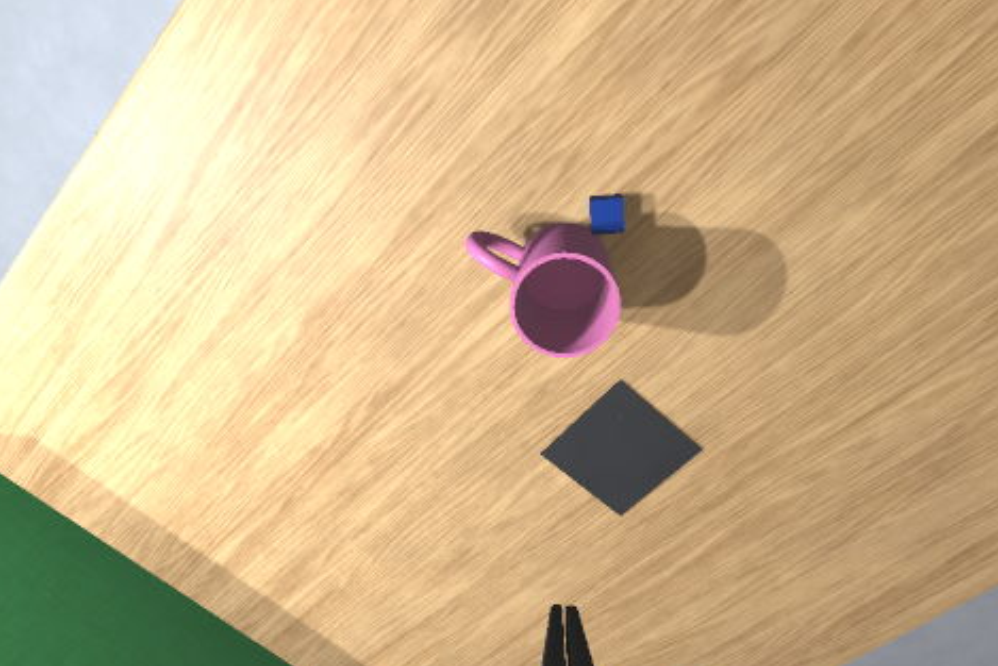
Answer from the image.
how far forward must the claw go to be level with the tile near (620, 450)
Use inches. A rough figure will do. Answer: 13
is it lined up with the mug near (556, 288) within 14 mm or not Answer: No.
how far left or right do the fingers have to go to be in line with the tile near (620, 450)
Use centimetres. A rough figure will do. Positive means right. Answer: +7
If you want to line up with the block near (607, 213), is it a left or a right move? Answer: right
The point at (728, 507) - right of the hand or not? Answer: Yes.
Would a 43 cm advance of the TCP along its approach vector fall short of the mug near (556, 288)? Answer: No.
